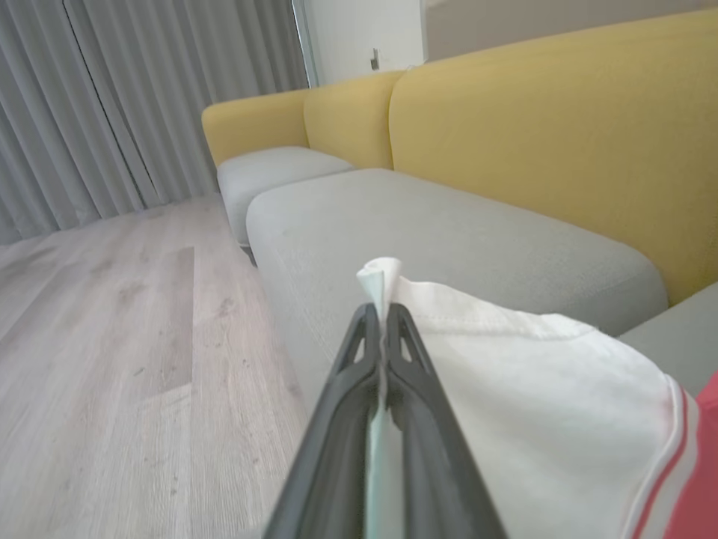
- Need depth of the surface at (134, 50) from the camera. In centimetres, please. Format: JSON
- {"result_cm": 269.5}
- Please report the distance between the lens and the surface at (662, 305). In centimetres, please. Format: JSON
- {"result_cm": 53.5}
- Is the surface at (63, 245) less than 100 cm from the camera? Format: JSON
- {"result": false}
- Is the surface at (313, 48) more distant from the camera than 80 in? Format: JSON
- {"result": true}
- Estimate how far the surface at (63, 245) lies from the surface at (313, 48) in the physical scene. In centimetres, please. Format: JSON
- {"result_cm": 221.8}
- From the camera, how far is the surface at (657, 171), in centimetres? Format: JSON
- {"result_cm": 55.2}
